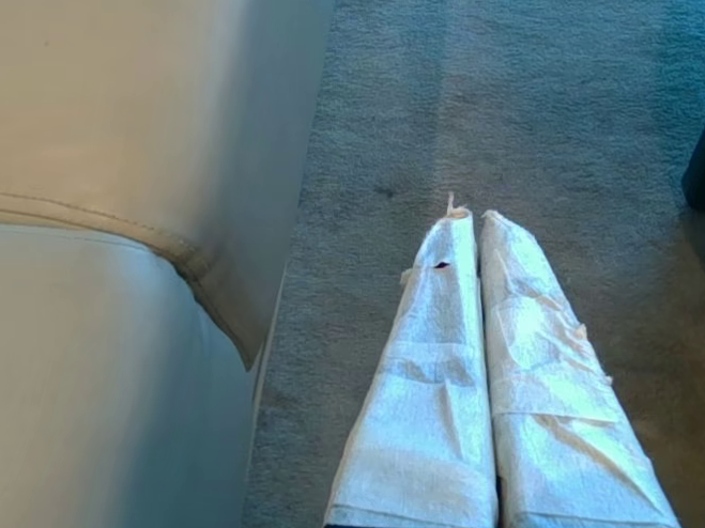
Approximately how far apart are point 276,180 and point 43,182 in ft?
0.557

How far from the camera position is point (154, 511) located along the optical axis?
0.307m

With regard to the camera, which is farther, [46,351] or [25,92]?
[25,92]

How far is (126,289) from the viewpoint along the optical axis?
12.35 inches

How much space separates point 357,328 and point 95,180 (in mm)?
435

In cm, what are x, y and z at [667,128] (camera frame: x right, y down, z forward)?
(38.8, -16.7, 82.0)

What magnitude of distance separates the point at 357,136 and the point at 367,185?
0.070 m

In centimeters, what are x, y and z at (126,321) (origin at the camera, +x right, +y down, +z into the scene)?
(-9.7, 2.5, 30.8)

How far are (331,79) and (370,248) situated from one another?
24.4 centimetres

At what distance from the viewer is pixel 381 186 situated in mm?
806

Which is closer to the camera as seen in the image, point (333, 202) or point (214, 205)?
point (214, 205)

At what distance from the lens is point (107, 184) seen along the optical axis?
331 millimetres

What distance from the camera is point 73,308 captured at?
0.304m

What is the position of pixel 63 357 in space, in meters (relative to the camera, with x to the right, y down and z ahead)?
(-0.118, 0.039, 0.294)

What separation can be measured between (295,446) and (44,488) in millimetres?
430

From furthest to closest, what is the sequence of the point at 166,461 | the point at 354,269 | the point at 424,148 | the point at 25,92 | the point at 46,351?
the point at 424,148, the point at 354,269, the point at 25,92, the point at 166,461, the point at 46,351

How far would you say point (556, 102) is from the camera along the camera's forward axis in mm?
845

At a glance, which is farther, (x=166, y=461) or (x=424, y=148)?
(x=424, y=148)

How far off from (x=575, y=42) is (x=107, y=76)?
702mm

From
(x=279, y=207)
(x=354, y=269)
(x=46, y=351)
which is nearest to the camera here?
(x=46, y=351)

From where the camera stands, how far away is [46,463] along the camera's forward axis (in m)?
0.275

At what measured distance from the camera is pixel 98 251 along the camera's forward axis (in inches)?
12.50

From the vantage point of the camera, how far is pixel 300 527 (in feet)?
2.144
